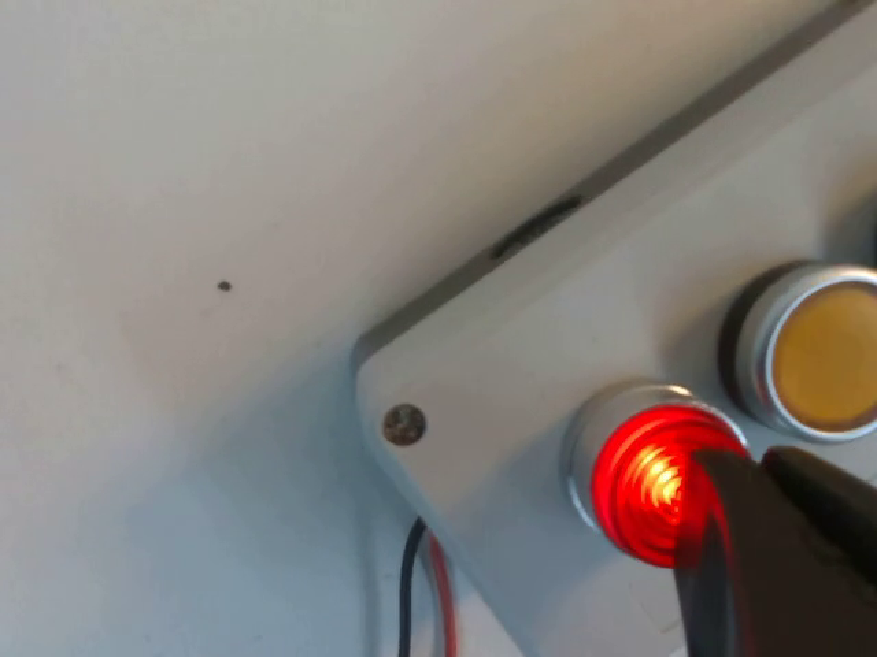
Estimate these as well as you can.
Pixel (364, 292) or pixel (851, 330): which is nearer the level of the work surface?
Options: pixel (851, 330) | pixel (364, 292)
pixel (364, 292)
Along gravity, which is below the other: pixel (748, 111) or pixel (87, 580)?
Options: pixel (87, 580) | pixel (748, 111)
pixel (87, 580)
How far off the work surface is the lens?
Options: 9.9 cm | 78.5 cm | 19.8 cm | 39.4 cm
19.8 cm
